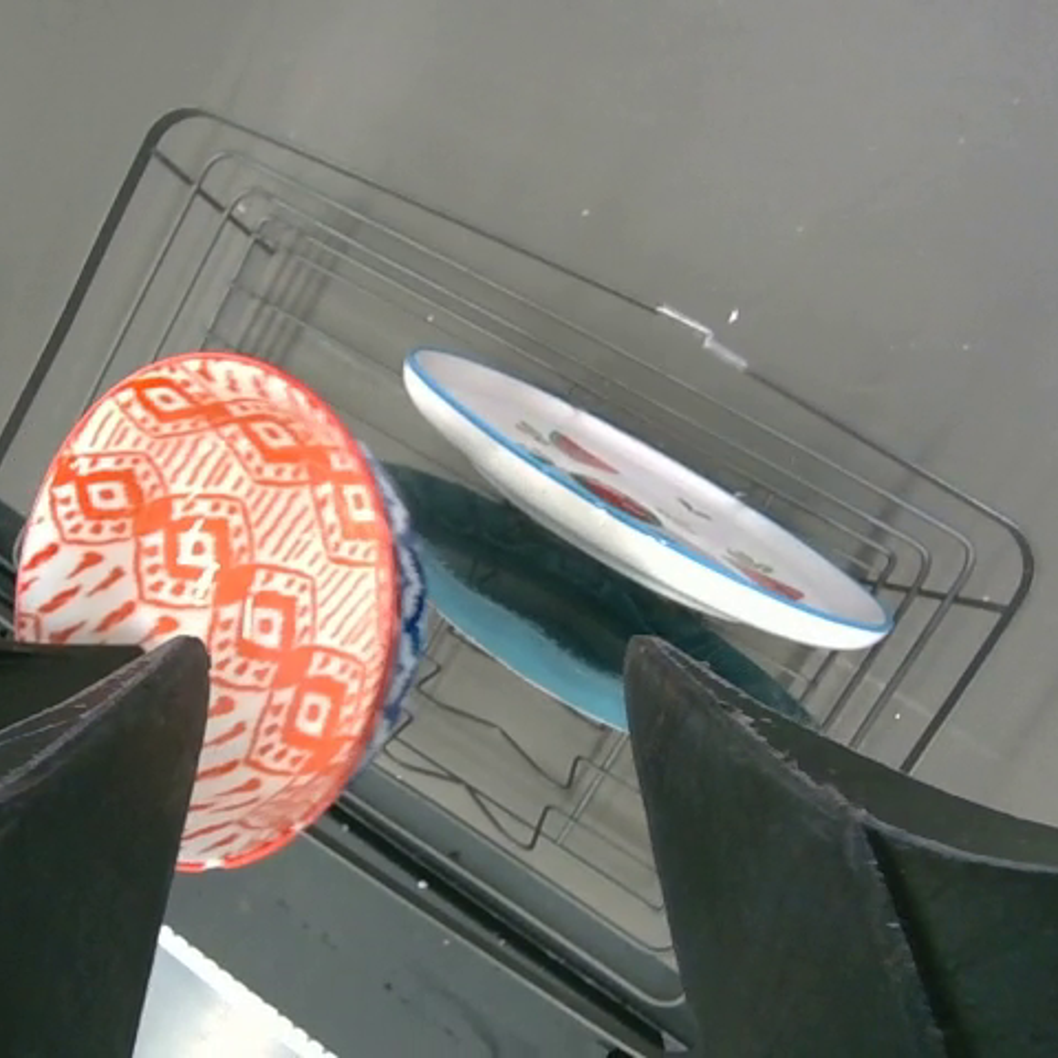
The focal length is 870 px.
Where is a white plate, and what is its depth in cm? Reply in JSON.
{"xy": [585, 452], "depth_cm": 40.3}
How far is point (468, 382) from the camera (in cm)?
35.0
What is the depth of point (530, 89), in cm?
45.1
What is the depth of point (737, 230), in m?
0.429
